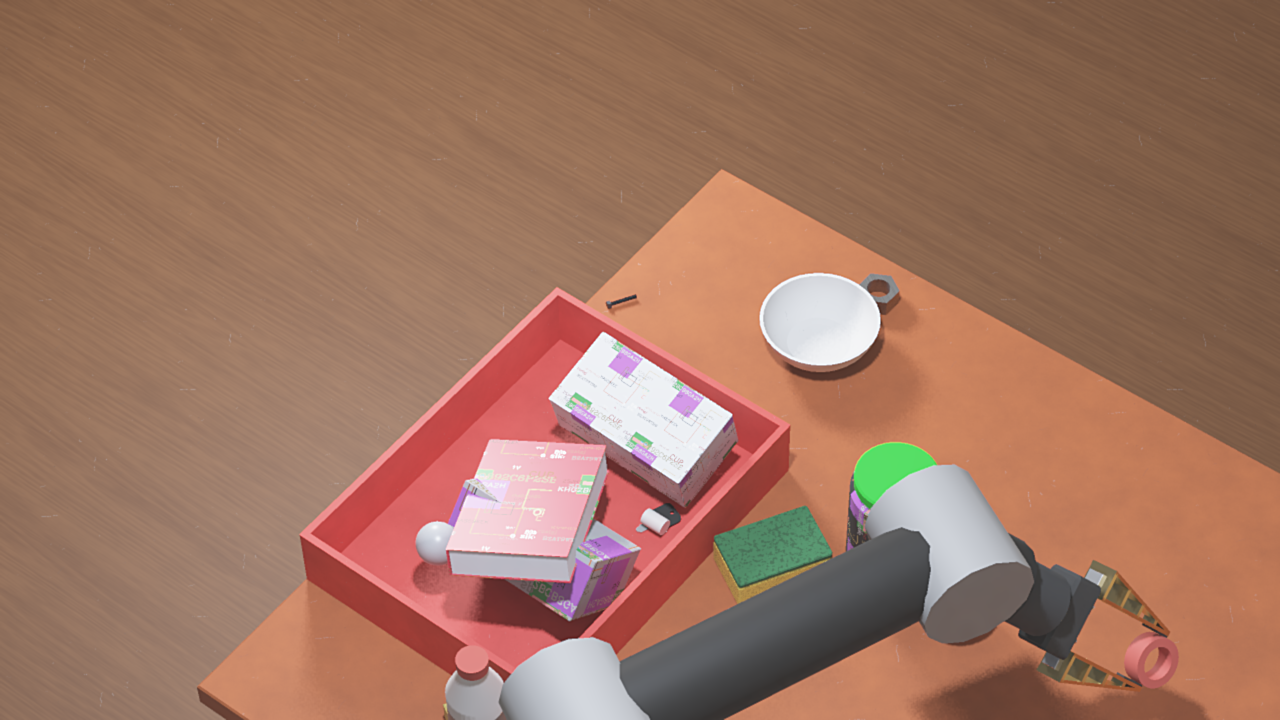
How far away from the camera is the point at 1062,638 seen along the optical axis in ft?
9.130

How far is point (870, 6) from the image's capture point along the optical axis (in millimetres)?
4490

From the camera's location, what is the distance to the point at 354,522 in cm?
310.5

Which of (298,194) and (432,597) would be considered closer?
(432,597)

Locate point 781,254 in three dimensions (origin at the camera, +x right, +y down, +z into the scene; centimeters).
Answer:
(15.3, -11.4, 336.2)

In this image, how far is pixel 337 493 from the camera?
394.2 centimetres

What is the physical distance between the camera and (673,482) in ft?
10.090

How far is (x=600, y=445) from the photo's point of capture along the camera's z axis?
307.7cm

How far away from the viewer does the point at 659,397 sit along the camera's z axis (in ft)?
10.202

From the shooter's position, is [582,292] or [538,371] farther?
[582,292]

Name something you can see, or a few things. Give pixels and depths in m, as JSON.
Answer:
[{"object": "cap", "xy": [655, 521], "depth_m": 3.109}]

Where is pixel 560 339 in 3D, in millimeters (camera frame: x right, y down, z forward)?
(-84, -22, 3286)

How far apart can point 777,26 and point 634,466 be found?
1480mm

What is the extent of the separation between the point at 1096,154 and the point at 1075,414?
3.766 feet

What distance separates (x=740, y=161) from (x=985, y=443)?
1.181 m

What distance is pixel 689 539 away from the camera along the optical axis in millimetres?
3045

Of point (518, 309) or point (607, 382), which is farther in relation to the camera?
point (518, 309)

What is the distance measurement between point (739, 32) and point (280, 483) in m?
1.002
